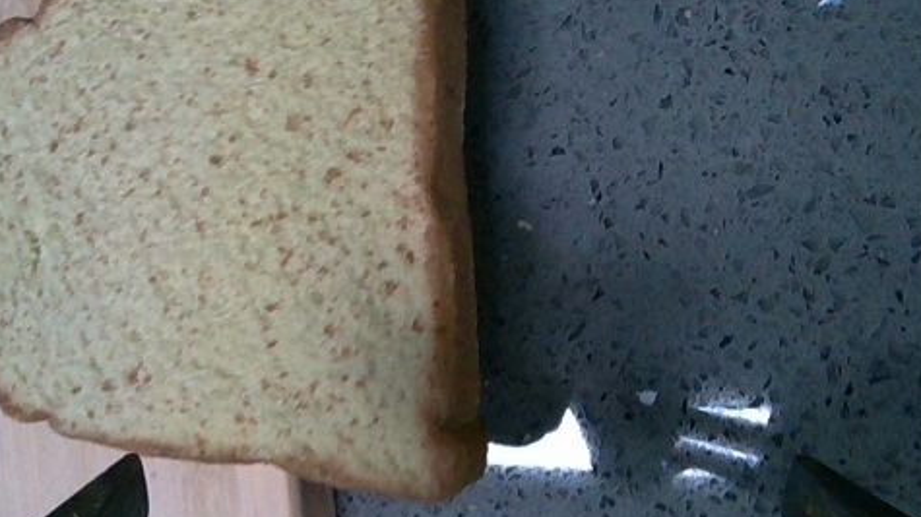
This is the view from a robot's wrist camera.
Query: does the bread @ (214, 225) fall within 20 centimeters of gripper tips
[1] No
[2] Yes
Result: [2] Yes
